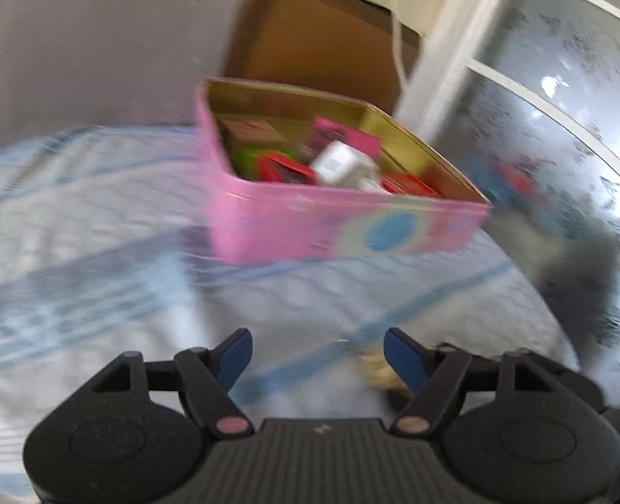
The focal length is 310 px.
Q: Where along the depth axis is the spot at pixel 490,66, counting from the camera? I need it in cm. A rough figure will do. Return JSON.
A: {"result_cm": 44}
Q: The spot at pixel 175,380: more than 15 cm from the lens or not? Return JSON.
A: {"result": false}
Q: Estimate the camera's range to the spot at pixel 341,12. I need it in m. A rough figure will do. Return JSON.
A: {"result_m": 0.37}
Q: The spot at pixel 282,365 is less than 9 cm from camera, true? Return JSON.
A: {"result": false}
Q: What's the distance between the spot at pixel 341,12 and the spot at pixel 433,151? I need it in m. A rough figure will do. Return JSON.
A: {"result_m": 0.27}
